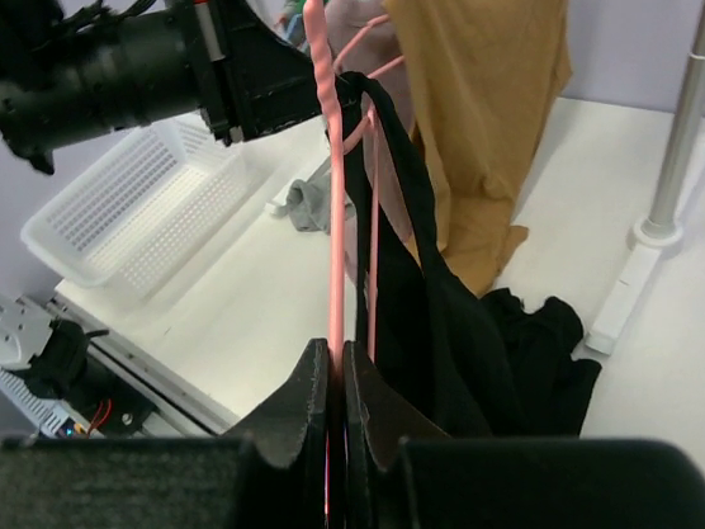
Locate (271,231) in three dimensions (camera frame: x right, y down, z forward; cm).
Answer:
(-13.2, -5.3, 81.1)

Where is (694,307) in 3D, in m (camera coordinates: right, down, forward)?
(0.388, 0.049, 0.565)

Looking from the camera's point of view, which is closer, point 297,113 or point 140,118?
point 140,118

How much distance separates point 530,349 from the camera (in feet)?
1.73

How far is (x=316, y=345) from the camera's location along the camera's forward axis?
0.433 feet

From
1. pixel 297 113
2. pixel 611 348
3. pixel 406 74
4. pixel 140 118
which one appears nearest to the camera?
pixel 140 118

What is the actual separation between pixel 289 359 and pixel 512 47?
45.0cm

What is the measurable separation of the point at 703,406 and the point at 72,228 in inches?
37.07

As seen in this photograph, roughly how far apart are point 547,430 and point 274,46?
0.44 m

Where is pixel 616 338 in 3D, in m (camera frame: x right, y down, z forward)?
(0.290, 0.081, 0.544)

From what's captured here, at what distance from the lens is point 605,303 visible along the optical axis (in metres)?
0.57

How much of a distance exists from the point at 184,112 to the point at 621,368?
20.05 inches

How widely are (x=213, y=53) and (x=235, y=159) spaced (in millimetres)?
533

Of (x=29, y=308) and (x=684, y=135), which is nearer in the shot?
(x=684, y=135)

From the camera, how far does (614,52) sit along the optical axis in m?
0.74

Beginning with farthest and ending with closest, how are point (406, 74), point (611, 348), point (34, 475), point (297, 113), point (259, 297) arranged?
point (259, 297), point (611, 348), point (406, 74), point (297, 113), point (34, 475)

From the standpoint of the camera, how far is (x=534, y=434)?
50.4 centimetres

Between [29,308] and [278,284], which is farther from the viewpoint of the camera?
[278,284]

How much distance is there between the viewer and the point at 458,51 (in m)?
0.48

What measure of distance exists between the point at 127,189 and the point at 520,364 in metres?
0.75

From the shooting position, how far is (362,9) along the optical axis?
474 mm

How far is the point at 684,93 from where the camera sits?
46.9 cm

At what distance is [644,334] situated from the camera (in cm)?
55.9
